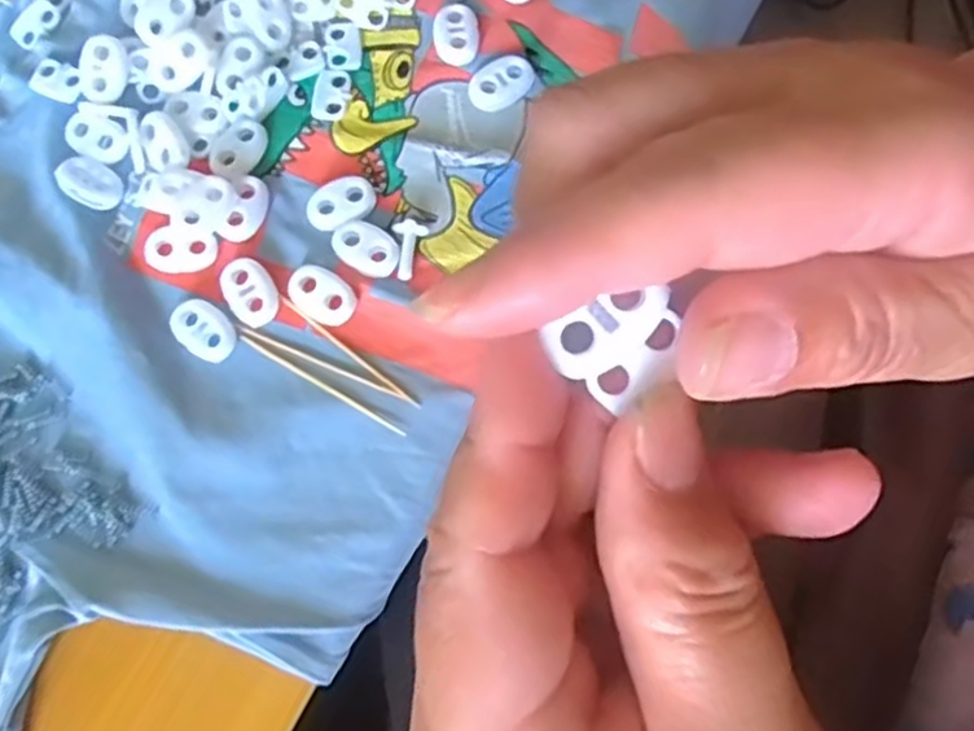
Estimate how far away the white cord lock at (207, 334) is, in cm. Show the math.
Edge pixels: (178, 305), (230, 355)
Real size ≈ 2.2 cm
Size in the image = √((230 - 178)² + (355 - 305)²) = 72 px
Focal length ≈ 850 px
Depth = focal length × real size / size in the image = 850 × 2.2 / 72 = 26.0 cm
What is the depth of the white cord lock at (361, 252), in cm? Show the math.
Edge pixels: (334, 230), (395, 268)
Real size ≈ 2.3 cm
Size in the image = √((395 - 334)² + (268 - 230)²) = 72 px
Depth = focal length × real size / size in the image = 850 × 2.3 / 72 = 27.2 cm
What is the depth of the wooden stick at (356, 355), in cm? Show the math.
Edge pixels: (283, 299), (418, 406)
Real size ≈ 5.3 cm
Size in the image = √((418 - 283)² + (406 - 299)²) = 172 px
Depth = focal length × real size / size in the image = 850 × 5.3 / 172 = 26.2 cm
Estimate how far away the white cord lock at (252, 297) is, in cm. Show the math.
Edge pixels: (232, 260), (266, 324)
Real size ≈ 2.3 cm
Size in the image = √((266 - 232)² + (324 - 260)²) = 72 px
Depth = focal length × real size / size in the image = 850 × 2.3 / 72 = 27.2 cm
